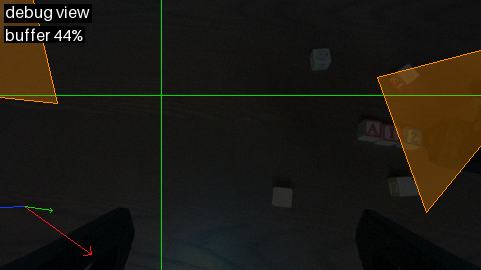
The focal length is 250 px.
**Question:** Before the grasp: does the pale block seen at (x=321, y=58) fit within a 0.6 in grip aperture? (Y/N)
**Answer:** N

